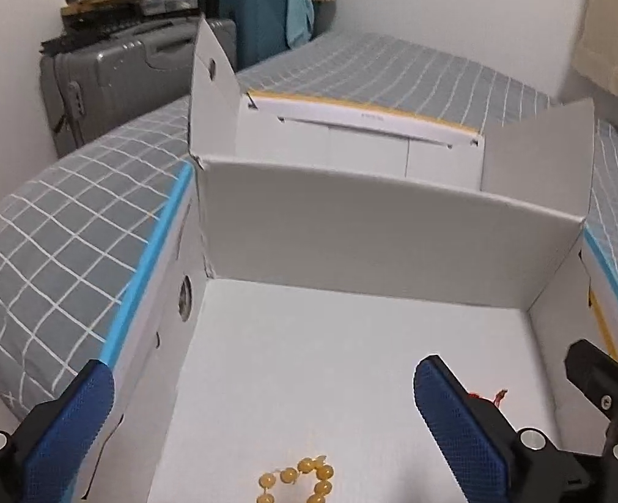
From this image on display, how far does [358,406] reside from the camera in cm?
26.0

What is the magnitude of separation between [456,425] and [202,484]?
19.1 centimetres

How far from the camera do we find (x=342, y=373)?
27.9 centimetres

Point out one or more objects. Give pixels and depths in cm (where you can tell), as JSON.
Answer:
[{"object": "yellow bead bracelet", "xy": [296, 493]}, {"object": "open white cardboard box", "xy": [387, 221], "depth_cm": 28.2}]

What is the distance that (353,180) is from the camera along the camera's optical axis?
0.259 metres

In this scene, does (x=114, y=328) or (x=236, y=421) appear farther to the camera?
(x=236, y=421)

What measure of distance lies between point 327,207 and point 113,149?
14.38 inches

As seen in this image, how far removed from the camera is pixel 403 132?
0.479 meters

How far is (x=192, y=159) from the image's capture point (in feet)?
0.809

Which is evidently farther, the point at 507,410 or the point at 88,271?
the point at 88,271

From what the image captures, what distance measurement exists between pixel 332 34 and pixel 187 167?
1122 mm

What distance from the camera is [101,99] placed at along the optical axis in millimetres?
592

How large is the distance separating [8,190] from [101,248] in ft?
2.038

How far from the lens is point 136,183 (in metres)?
0.417

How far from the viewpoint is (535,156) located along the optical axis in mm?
364

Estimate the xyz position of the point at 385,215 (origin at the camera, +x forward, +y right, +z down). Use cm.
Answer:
(27.9, 5.8, -2.7)

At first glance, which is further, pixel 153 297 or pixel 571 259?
pixel 571 259

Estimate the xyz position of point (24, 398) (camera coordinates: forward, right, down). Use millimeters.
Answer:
(243, -247, 130)
